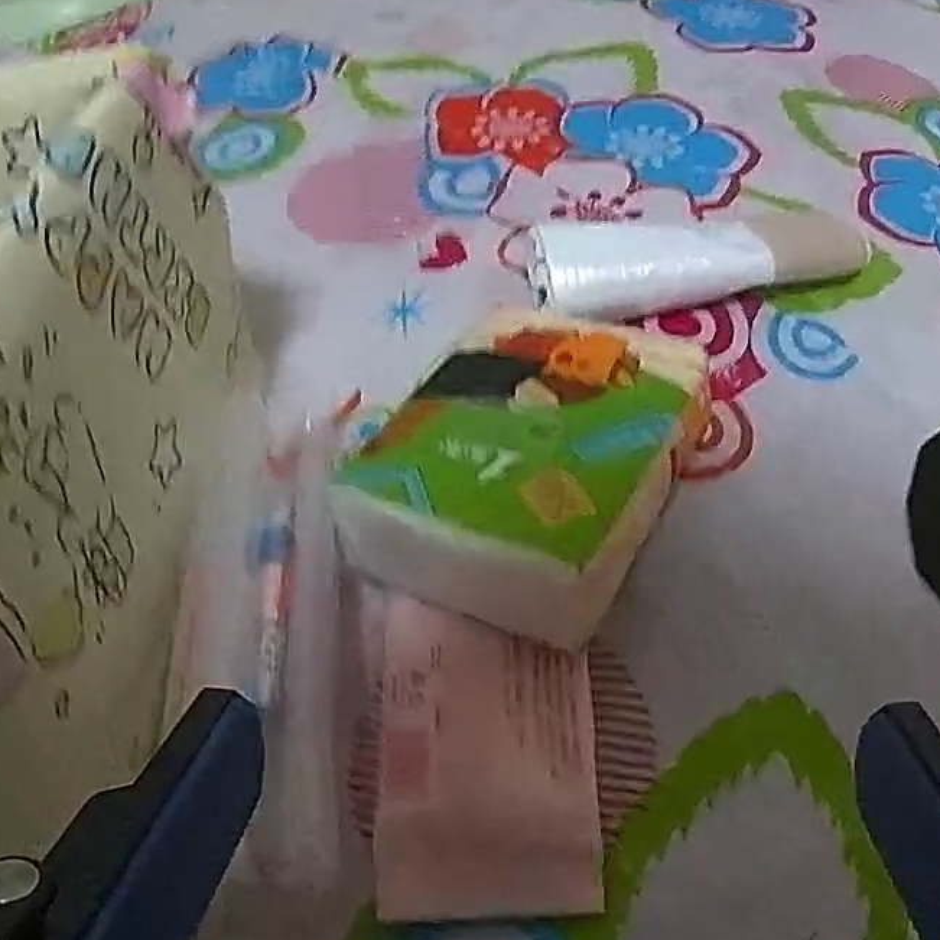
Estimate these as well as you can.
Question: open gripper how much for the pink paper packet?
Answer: 38mm

